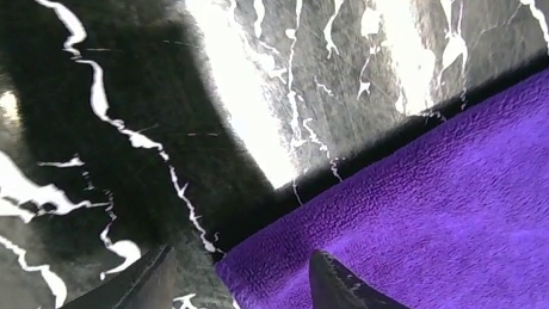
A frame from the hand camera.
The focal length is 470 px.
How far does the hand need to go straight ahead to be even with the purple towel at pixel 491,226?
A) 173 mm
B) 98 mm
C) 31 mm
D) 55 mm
C)
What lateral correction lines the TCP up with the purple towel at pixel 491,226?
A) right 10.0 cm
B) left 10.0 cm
A)
